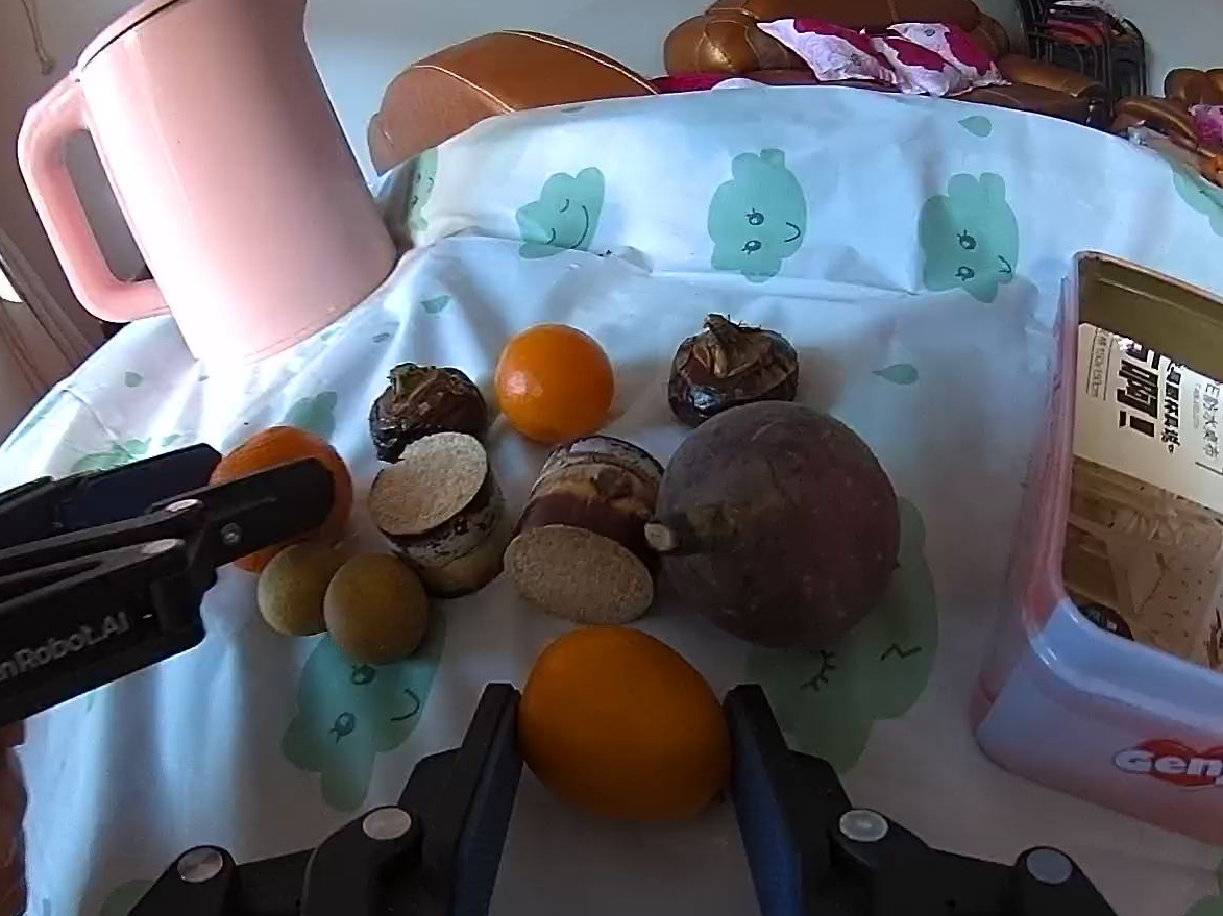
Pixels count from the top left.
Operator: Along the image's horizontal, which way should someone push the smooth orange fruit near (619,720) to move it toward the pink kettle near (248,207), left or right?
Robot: left
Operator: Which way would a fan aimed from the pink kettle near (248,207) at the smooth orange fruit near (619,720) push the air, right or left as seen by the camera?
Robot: right
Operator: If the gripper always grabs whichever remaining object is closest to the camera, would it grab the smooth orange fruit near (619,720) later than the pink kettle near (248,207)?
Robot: no
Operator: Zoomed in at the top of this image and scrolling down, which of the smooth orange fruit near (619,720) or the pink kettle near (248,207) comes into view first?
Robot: the pink kettle
